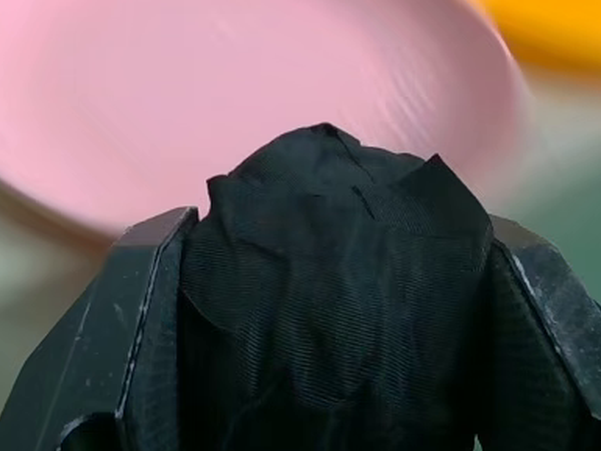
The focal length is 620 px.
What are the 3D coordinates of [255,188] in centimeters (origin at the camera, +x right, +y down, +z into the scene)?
(-0.6, -0.5, 8.8)

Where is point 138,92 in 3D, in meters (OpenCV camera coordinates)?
(-0.054, -0.045, 0.201)

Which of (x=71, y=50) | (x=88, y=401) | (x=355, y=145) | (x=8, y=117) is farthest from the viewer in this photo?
(x=71, y=50)

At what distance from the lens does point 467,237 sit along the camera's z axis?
0.08 m

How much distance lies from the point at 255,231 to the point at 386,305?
1.9cm

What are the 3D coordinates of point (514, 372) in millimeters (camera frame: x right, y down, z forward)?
(25, 17, 74)

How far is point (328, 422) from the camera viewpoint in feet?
0.23

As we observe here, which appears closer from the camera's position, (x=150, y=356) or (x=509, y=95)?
(x=150, y=356)

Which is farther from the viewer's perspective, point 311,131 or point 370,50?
point 370,50

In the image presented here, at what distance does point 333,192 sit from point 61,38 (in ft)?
0.55

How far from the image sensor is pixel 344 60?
0.770 ft

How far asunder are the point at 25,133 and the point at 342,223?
12.8 centimetres

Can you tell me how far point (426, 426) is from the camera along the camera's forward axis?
3.00 inches

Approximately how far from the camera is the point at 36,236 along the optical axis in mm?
156

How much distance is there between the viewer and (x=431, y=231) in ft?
0.27

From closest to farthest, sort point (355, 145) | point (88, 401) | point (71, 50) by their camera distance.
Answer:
point (88, 401) → point (355, 145) → point (71, 50)

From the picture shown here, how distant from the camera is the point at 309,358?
72mm

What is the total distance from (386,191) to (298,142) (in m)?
0.02

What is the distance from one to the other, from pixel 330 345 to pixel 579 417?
0.03 meters

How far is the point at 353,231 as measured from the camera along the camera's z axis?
0.265 ft

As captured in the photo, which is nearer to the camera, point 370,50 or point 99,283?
point 99,283

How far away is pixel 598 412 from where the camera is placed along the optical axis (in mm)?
64

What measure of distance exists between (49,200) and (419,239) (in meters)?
0.11
